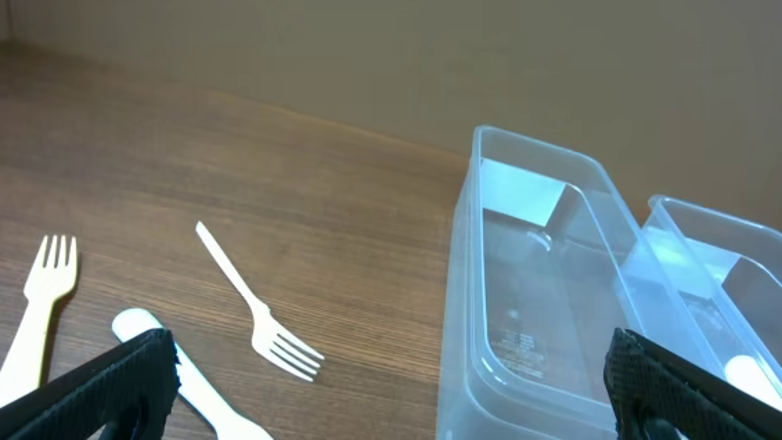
<question>Determine the lateral and vertical displacement of the end effector required to align it with the white fork handle located at (20, 377) in the gripper frame. I need it in m.</question>
<answer>left by 0.194, then down by 0.115</answer>
<question>how far forward must the claw go to be level with the white fork handle located at (20, 377)
I need it in m. Just the number.</question>
<answer>0.094</answer>
